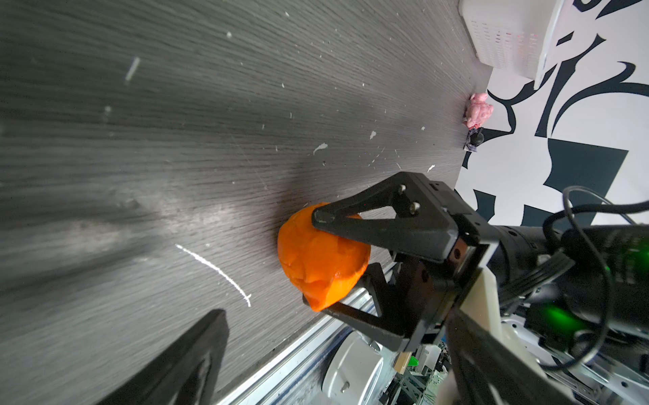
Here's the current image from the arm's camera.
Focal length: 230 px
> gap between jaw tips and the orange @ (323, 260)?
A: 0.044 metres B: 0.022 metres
A
